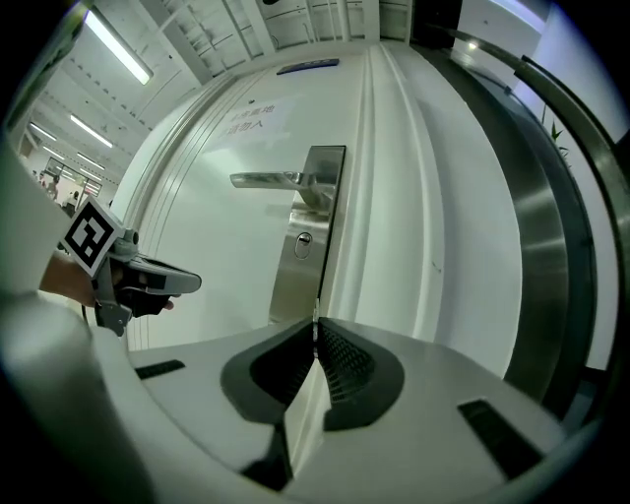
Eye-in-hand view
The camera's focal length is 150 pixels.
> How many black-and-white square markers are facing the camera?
Just one
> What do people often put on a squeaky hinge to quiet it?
A little oil or lubricant
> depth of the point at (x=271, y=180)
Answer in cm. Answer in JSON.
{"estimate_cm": 18.8}
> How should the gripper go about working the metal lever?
Grip the lever near its free end and press it down gently before moving the door.
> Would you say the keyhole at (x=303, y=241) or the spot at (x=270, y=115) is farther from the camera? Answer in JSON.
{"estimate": "spot at (x=270, y=115)"}
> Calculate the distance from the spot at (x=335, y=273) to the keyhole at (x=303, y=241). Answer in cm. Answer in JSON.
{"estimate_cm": 6.6}
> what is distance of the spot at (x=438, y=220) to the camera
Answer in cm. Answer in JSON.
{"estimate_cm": 14.6}
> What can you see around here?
There's a white door with a metal lever and lock, a gripper in front, a hand-held device with a black-and-white marker, ceiling lights and a bit of a plant.
